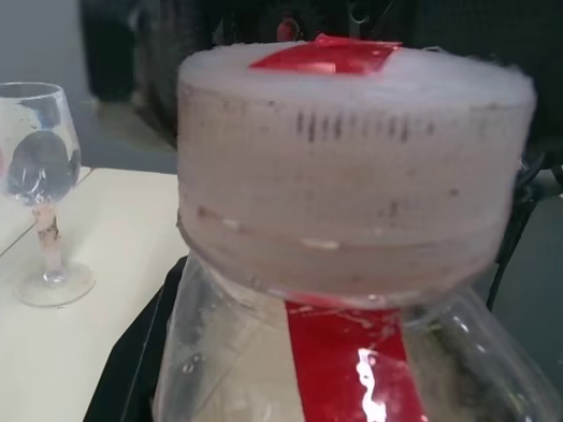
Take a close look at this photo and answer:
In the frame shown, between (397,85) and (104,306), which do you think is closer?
(397,85)

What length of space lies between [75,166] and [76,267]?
11.9 cm

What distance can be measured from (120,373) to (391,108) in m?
0.054

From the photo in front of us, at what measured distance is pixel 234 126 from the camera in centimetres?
5.5

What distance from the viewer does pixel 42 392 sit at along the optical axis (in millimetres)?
270

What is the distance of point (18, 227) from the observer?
446mm

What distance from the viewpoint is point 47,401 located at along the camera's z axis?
26.5 cm

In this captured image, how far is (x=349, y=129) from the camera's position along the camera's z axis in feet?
0.172

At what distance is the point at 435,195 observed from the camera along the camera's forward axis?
58 mm

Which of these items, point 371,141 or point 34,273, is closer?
point 371,141

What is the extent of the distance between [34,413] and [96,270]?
0.514 feet

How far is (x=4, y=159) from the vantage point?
0.933 feet

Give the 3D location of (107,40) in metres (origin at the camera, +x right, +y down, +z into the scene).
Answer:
(-0.028, -0.028, 0.068)

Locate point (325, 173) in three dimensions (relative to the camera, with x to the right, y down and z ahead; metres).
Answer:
(0.006, -0.005, 0.054)

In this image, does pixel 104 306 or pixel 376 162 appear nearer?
pixel 376 162

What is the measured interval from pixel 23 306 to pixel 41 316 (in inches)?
0.88

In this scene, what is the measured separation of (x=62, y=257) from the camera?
0.404m

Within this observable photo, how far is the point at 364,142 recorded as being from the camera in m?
0.053

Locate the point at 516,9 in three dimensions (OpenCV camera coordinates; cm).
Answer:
(3.8, -3.3, 7.1)

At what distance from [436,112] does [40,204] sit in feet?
1.088
